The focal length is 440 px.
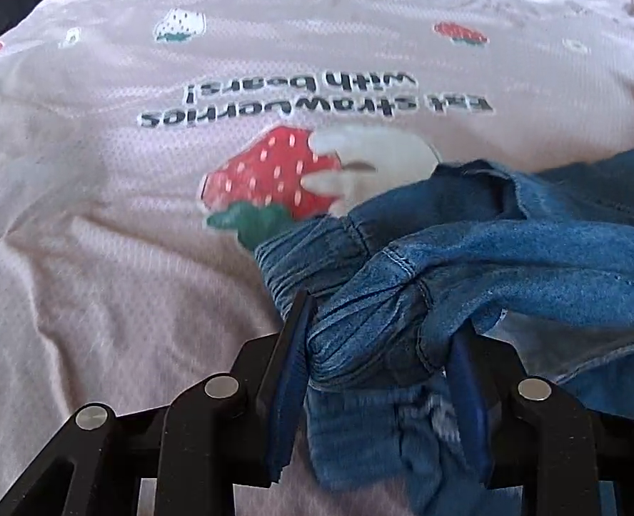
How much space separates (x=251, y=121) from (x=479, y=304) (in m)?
0.24

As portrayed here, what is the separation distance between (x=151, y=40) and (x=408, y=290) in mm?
406

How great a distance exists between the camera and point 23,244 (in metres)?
0.22

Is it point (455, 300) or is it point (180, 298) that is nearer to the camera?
point (455, 300)

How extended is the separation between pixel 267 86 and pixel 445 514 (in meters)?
0.31

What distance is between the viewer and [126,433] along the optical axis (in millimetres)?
76

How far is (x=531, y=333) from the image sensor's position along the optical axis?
14.4 centimetres

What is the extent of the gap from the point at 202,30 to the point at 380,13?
199 millimetres

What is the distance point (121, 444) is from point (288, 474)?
10.1cm

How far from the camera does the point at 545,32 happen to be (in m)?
0.43

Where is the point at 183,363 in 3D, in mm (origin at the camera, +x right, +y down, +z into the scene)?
(-58, 47, 182)

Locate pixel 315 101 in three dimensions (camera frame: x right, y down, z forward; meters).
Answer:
(-0.003, -0.117, 0.317)

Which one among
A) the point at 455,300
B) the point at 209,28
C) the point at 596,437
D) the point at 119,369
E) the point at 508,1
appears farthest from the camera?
the point at 508,1

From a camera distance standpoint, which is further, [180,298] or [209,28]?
[209,28]

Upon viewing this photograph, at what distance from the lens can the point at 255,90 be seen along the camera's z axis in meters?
0.33

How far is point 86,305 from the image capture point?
201 mm

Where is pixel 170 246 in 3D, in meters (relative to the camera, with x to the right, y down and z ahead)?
(-0.076, -0.004, 0.220)

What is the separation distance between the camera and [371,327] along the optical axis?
0.11 meters

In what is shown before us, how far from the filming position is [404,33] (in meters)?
0.40

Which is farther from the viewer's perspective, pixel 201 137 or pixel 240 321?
pixel 201 137

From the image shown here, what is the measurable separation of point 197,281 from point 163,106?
7.12 inches

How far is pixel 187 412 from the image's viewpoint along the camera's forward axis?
0.07 m

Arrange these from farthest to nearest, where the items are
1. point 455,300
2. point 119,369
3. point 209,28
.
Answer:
point 209,28 → point 119,369 → point 455,300
